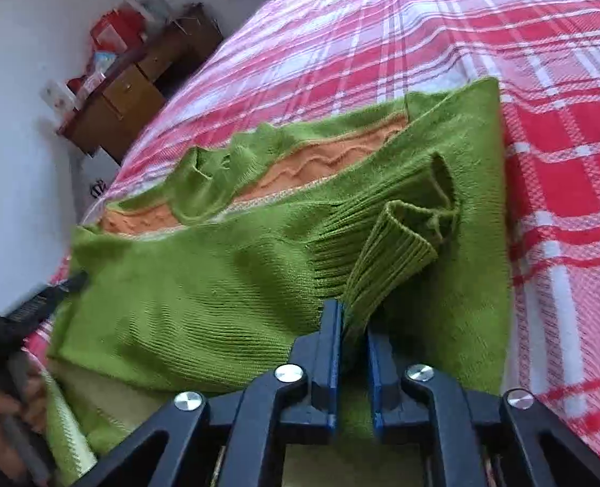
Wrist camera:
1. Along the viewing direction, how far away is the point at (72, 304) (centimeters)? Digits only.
28.7
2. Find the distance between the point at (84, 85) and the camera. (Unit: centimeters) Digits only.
130.2
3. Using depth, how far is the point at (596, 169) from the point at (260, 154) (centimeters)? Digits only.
22.4
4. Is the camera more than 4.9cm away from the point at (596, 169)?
yes
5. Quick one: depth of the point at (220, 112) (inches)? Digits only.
15.1
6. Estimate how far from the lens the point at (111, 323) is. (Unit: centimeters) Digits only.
21.2
